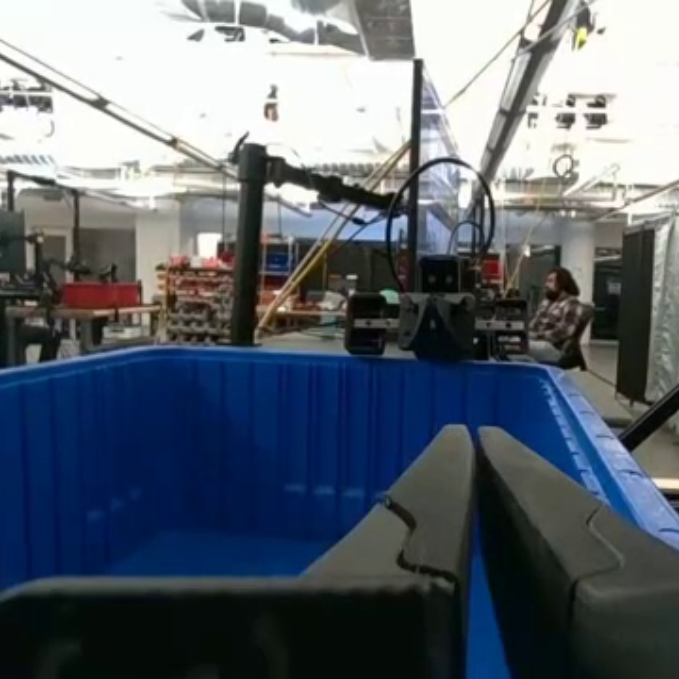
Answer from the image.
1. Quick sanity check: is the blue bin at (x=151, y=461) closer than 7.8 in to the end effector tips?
no
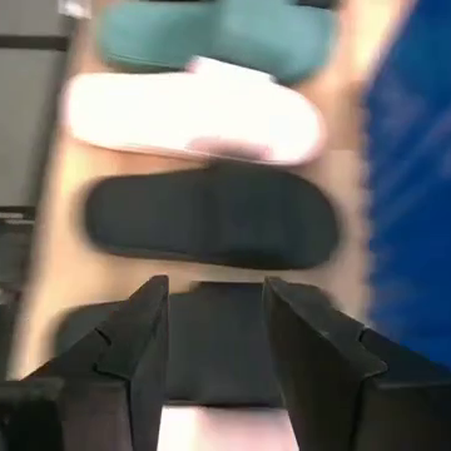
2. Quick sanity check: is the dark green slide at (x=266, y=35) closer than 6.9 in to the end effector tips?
no
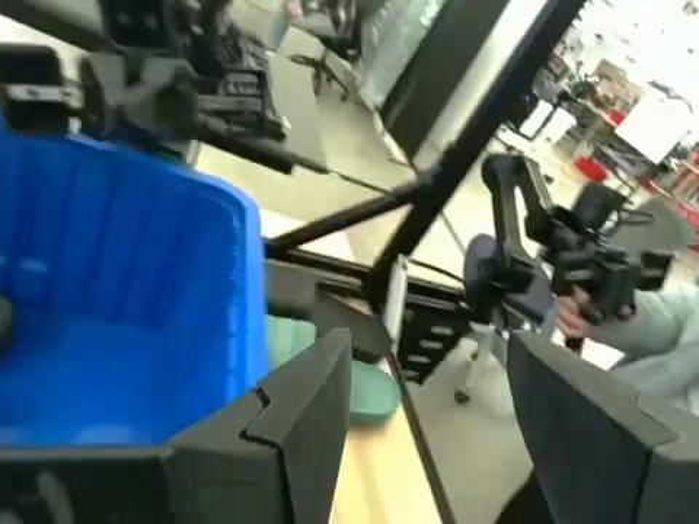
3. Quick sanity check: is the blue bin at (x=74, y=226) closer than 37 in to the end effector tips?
yes
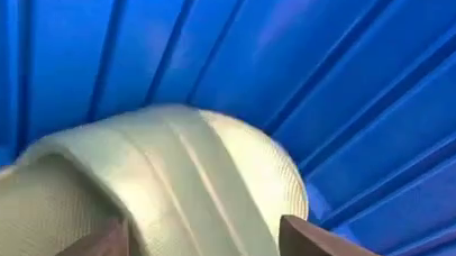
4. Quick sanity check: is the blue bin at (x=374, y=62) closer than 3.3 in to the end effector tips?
no
